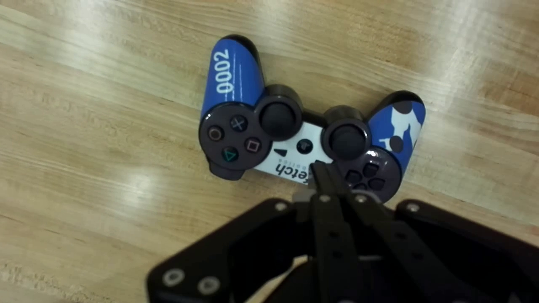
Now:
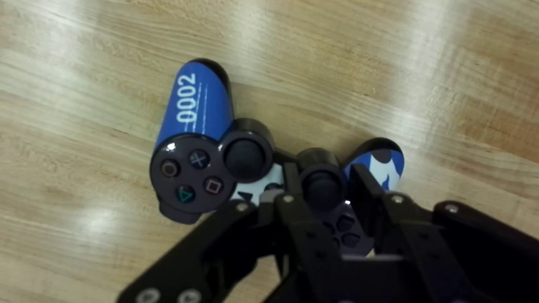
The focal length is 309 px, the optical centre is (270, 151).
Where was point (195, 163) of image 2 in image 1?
[235, 127]
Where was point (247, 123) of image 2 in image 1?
[278, 89]
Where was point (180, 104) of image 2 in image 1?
[218, 77]
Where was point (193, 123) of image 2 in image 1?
[231, 93]
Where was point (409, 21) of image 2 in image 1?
out of view
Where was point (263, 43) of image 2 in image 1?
[290, 15]
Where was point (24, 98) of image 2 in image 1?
[87, 73]
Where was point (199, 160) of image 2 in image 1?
[239, 124]
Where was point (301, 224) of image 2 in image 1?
on the gripper
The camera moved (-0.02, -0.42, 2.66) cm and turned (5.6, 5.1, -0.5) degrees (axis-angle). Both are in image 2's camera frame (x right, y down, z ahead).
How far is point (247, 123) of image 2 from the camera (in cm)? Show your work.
Same point in image 1: (278, 89)
Lens distortion: small
Corrected for the turn = (278, 89) rotated by (-5.6, -5.1, 0.5) degrees = (251, 120)
Disparity in x = 251 - 247 = 4 px, too small to triangulate
Depth ≈ 17.7 cm
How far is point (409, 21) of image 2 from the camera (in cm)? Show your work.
Same point in image 1: out of view, so can't triangulate
Depth ≈ 20.4 cm
